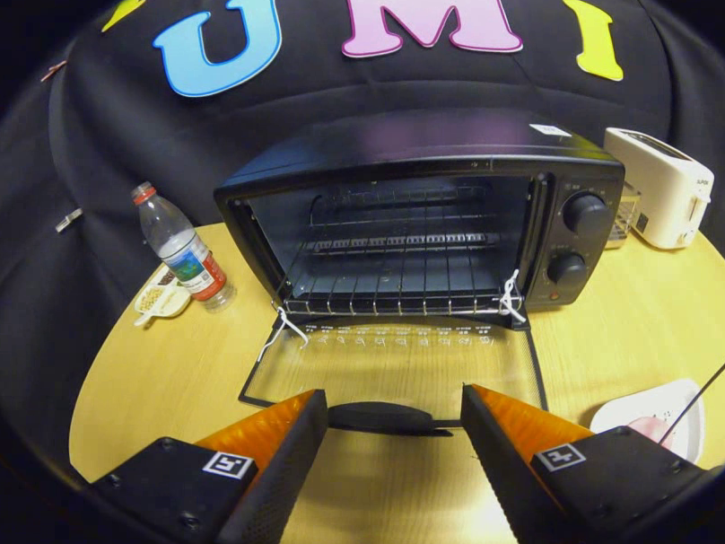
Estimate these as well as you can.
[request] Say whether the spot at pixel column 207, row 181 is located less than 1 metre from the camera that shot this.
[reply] Yes.
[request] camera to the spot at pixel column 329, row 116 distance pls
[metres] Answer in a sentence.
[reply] Along the camera's viewing axis, the spot at pixel column 329, row 116 is 0.509 metres out.
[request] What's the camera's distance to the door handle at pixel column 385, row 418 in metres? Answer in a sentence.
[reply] By my estimate, the door handle at pixel column 385, row 418 is 0.231 metres from the camera.
